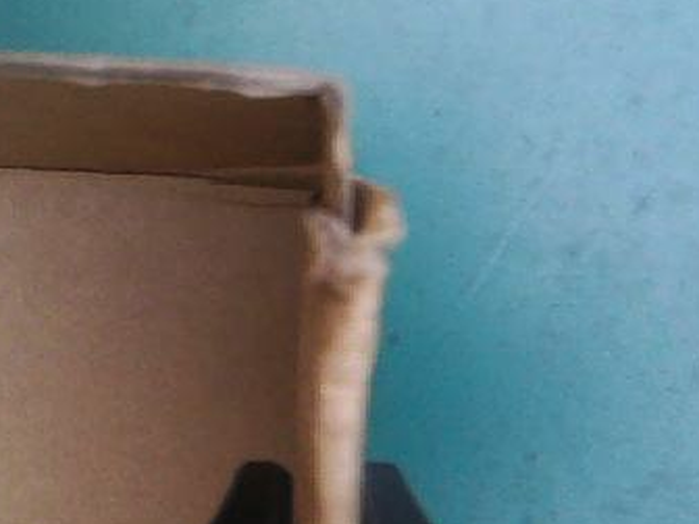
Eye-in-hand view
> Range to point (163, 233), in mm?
Point (163, 233) sits about 156 millimetres away.
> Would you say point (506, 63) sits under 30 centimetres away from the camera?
yes
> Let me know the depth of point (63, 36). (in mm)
Approximately 165 millimetres.
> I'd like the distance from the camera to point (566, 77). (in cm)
16.5 centimetres from the camera.
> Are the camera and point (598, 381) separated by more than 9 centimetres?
yes
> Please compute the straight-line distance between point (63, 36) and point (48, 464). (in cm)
Best guess: 6.9 centimetres.
